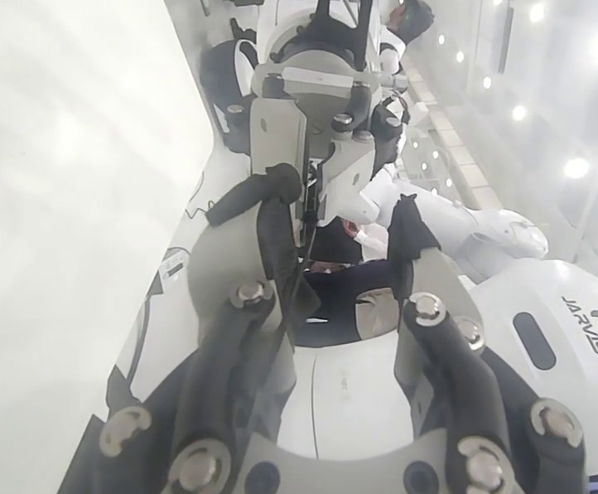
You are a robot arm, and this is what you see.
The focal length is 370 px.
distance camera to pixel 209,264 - 0.11 meters
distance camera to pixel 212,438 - 0.07 meters
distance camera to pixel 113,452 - 0.07 meters
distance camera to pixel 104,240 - 0.47 meters
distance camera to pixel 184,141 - 0.69 meters
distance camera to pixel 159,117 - 0.62 meters
